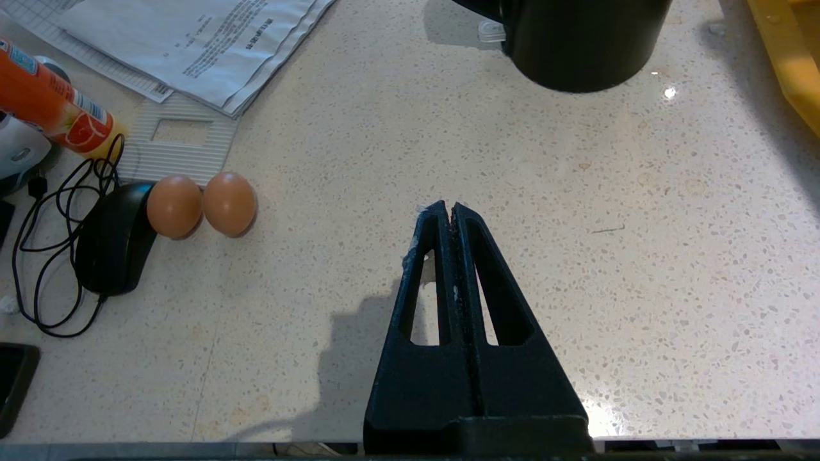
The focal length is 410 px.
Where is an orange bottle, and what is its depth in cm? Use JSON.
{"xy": [57, 109], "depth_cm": 37.7}
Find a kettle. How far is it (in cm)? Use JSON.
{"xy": [580, 38], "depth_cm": 32.6}
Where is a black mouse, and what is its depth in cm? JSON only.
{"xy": [115, 236], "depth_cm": 37.7}
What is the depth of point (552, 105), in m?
0.378
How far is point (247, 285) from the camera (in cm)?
36.5
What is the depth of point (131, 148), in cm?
44.0
